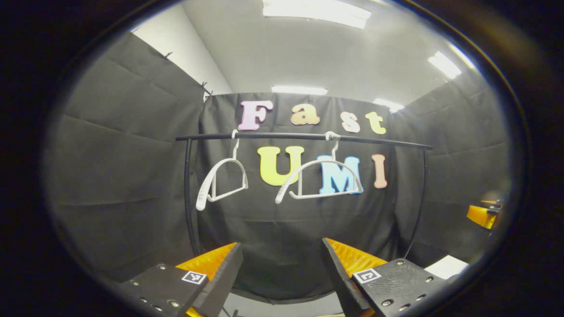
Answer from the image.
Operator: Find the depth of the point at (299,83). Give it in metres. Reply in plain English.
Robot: Relative to the camera, the point at (299,83) sits at a depth of 2.67 meters.
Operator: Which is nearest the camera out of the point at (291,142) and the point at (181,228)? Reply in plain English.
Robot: Of the point at (291,142) and the point at (181,228), the shallower in depth is the point at (181,228).
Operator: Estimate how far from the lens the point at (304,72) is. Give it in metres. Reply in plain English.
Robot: From the lens, the point at (304,72) is about 2.26 meters away.
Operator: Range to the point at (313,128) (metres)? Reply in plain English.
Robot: From the viewpoint of this photo, the point at (313,128) is 1.17 meters away.
